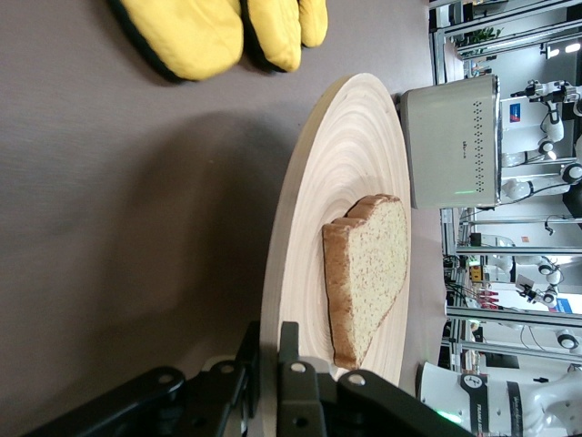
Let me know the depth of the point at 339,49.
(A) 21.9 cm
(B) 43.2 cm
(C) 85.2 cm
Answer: B
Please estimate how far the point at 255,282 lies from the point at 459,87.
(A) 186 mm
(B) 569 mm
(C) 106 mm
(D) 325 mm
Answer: B
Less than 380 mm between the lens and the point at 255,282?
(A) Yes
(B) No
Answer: A
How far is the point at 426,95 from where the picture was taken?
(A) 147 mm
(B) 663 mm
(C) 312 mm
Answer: B
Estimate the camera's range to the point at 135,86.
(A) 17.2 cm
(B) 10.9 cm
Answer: A
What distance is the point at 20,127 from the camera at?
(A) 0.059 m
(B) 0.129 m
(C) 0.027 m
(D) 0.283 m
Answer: B
